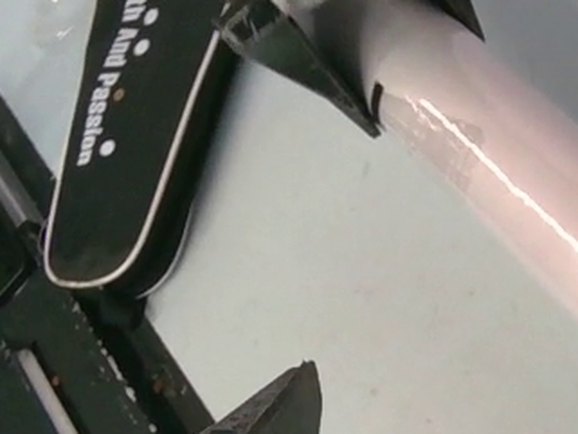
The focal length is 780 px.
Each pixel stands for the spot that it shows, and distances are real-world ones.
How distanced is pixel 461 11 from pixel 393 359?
185 millimetres

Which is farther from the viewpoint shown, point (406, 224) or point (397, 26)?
point (406, 224)

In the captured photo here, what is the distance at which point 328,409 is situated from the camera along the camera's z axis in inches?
17.07

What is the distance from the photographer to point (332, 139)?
495 millimetres

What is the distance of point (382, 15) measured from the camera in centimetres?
35.3

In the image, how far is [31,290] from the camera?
1.948ft

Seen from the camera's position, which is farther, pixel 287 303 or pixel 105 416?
pixel 105 416

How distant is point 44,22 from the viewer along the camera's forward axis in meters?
0.674

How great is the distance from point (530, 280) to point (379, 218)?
102mm

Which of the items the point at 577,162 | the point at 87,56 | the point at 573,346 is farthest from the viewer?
the point at 87,56

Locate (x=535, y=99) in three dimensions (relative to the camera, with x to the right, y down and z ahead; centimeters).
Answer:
(10.3, -5.0, 31.9)

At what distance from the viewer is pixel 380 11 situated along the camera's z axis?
354 millimetres

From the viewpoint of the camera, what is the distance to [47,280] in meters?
0.589

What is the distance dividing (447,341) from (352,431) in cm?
7.3

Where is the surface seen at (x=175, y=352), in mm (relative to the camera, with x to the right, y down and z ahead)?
(-68, 85, 508)

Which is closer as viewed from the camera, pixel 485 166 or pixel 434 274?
pixel 485 166

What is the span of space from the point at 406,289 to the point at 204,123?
18.3 cm

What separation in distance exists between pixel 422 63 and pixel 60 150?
1.202ft

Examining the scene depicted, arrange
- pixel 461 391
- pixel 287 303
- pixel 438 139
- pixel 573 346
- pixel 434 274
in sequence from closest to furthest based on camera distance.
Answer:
pixel 438 139 → pixel 573 346 → pixel 461 391 → pixel 434 274 → pixel 287 303

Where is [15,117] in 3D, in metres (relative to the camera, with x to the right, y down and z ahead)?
(-0.206, -0.074, 0.677)

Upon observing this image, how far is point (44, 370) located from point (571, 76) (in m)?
0.394

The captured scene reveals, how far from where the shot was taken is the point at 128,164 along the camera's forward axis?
0.541 meters

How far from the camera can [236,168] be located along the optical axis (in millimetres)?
530
